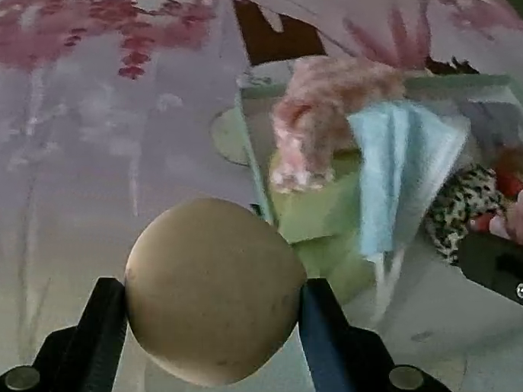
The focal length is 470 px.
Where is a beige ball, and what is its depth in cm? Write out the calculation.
Location: (212, 278)
Opposite edges: (147, 227), (273, 353)
Apparent size = √((273 - 147)² + (353 - 227)²) = 178 px
True size ≈ 4.6 cm
Depth = focal length · true size / apparent size = 470 · 4.6 / 178 = 12.1 cm
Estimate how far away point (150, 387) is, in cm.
24.4
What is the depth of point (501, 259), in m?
0.134
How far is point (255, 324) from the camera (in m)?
0.108
